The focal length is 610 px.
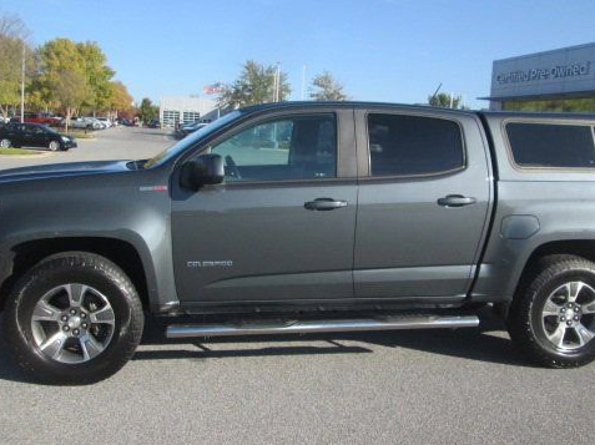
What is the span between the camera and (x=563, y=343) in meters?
4.54

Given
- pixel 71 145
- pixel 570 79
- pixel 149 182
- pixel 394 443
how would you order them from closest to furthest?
pixel 394 443 < pixel 149 182 < pixel 570 79 < pixel 71 145

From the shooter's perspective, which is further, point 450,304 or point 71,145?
point 71,145

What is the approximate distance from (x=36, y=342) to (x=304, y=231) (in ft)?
6.22

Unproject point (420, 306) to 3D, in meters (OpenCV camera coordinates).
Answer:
(0.91, 0.61, 4.49)

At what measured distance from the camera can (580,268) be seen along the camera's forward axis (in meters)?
4.43

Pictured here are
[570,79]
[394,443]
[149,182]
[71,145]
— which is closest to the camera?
[394,443]

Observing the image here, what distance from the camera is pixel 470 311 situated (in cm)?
471

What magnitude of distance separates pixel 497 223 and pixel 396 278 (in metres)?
0.83

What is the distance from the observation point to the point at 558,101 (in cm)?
2868

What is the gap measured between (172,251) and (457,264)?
2010 millimetres

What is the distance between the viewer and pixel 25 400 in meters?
3.81

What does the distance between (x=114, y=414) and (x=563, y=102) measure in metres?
29.1

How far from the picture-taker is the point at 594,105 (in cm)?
2654

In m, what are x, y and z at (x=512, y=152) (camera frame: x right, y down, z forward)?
(1.59, -0.52, 4.47)

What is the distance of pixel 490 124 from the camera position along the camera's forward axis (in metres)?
4.54

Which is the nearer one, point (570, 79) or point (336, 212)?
point (336, 212)

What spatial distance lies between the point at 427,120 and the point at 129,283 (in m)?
2.42

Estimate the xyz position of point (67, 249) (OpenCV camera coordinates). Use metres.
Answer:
(-1.55, 0.18, 4.13)

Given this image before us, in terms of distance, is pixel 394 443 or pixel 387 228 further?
pixel 387 228

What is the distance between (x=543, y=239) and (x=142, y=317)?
2861 mm

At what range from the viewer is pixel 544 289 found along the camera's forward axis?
4419 mm

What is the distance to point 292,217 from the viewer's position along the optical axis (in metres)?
4.12
